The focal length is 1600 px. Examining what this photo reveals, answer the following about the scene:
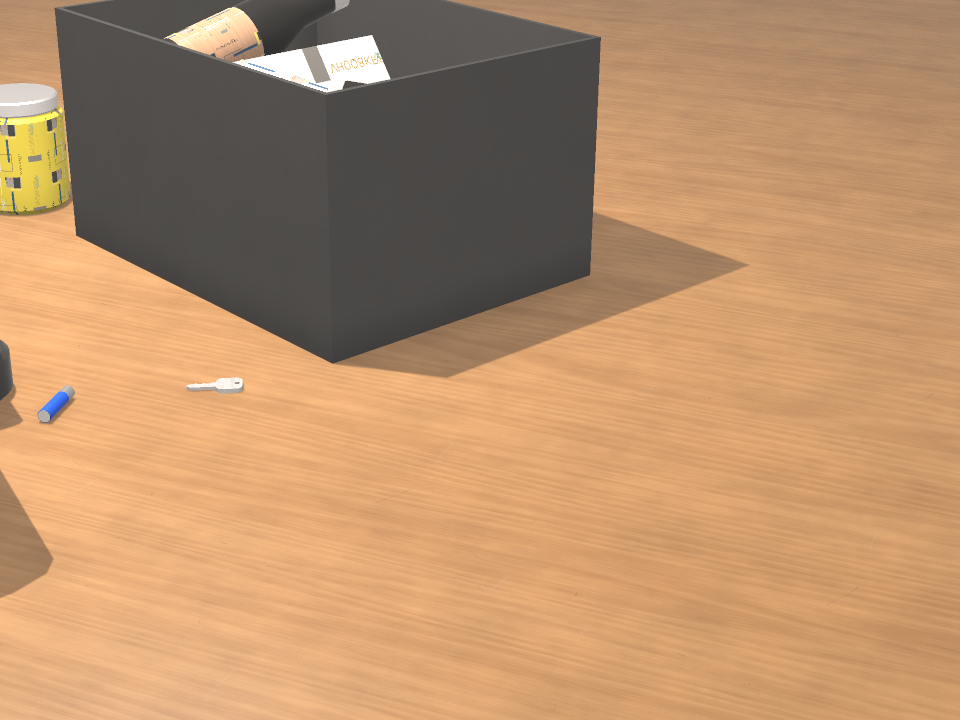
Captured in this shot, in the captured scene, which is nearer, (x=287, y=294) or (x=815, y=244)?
(x=287, y=294)

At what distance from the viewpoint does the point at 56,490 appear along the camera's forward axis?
1.08 metres

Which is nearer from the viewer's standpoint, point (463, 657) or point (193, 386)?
point (463, 657)

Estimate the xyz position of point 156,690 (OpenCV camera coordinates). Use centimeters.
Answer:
(-17.8, 18.2, 88.0)

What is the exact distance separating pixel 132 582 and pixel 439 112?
0.48m

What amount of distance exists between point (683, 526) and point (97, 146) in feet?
2.32

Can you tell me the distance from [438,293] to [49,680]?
0.55 metres

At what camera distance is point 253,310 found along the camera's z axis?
1.34 metres

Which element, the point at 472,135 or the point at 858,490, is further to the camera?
the point at 472,135

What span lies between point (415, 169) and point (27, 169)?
49.6 centimetres

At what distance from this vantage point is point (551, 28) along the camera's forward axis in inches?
55.55

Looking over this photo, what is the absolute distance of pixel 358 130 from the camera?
122.2 centimetres

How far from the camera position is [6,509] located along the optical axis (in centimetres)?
105.9

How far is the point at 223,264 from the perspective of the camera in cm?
136.1

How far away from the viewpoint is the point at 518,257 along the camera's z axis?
4.569ft

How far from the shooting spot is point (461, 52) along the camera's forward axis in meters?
1.51

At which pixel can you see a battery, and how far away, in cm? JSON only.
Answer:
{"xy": [56, 404], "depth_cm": 118.5}

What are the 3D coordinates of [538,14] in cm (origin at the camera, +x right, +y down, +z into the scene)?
(9.1, -54.0, 249.3)
